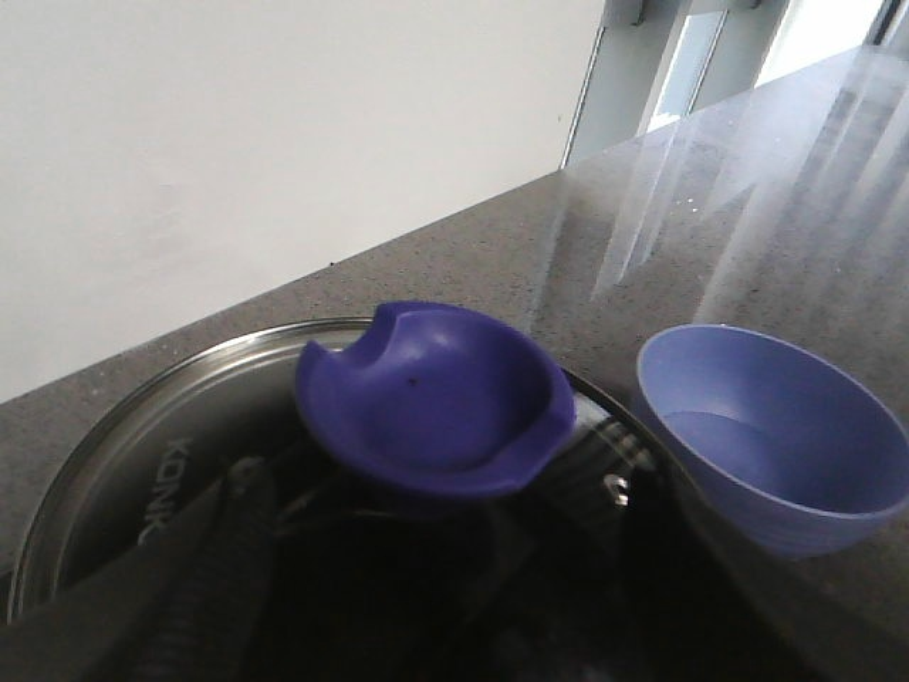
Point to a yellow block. I can't answer that: there isn't a yellow block in the photo.
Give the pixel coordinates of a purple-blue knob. 433,405
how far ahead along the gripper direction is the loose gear I don't see a loose gear.
